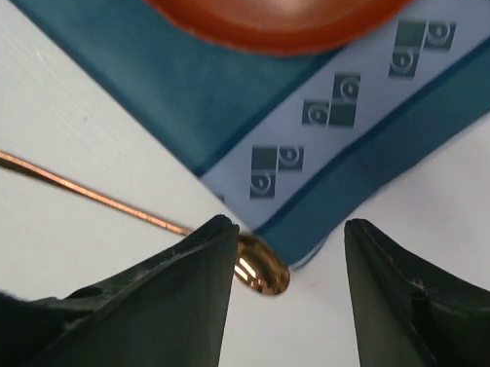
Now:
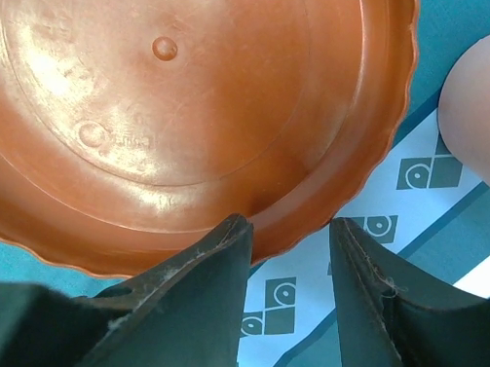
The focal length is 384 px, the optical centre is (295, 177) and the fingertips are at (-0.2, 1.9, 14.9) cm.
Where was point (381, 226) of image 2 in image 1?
[440, 32]
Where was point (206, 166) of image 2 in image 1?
out of view
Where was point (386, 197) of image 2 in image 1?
[448, 1]
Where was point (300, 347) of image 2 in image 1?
[357, 144]
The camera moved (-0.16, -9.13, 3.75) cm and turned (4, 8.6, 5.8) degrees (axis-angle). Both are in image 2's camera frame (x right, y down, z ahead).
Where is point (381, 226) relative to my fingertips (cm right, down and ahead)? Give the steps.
In image 1: (440, 32)
Lens distortion: small
Without the rotation = (440, 32) rotated by (-4, -8.6, -5.8) degrees = (362, 57)
Disparity in y = 57 - 226 = -169 px
Pixels from centre = 57 - 177 = -120 px
Depth = (focal length * move down - pixels from centre * move ahead) / disparity = (384 * (-9.13) - (-120) * 3.75) / (-169) = (-3505.92 - (-450)) / (-169) = -3055.92 / (-169) = 18.1 cm
Right of the camera = (x - centre x) * depth / focal length = (381 - 295) * 18.1 / 384 = 4.1 cm
Down from the camera = (y - centre y) * depth / focal length = (226 - 177) * 18.1 / 384 = 2.3 cm
Offset = (right, down, depth) - fingertips = (4.1, 2.3, 18.1) - (-0.2, 1.9, 14.9) = (4.3, 0.4, 3.2) cm
If I closed now, would that point be between the fingertips? no
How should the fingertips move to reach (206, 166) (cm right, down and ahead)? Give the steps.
In image 1: out of view, so can't triangulate
Depth by eye ≈ 15.0 cm
Right of the camera = (x - centre x) * depth / focal length = (206 - 295) * 15.0 / 384 = -3.5 cm
Down from the camera = (y - centre y) * depth / focal length = (166 - 177) * 15.0 / 384 = -0.4 cm
Offset = (right, down, depth) - fingertips = (-3.5, -0.4, 15.0) - (-0.2, 1.9, 14.9) = (-3.3, -2.3, 0.1) cm
If I closed now, would that point be between the fingertips? no
